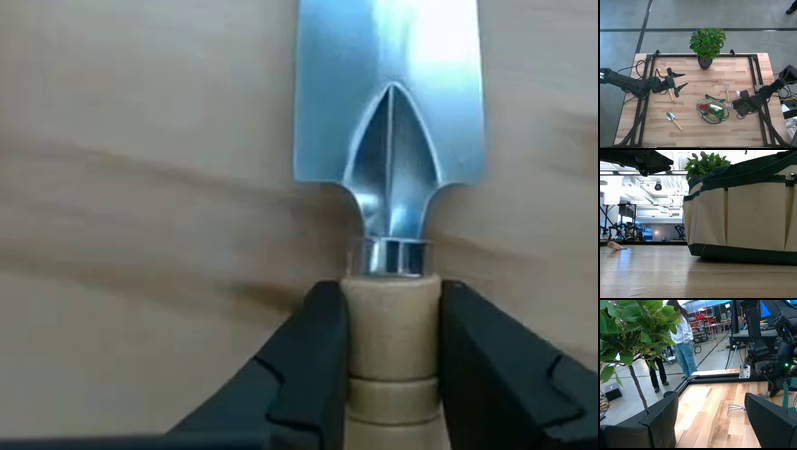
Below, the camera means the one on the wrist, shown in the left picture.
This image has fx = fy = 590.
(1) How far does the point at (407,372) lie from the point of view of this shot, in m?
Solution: 0.094 metres.
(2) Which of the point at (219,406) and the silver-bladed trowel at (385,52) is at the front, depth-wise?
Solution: The point at (219,406).
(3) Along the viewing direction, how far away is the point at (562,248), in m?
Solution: 0.107 metres.
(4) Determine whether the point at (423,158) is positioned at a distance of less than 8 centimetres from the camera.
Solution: No.
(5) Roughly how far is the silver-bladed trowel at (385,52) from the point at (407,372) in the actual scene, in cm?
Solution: 5.4 centimetres.
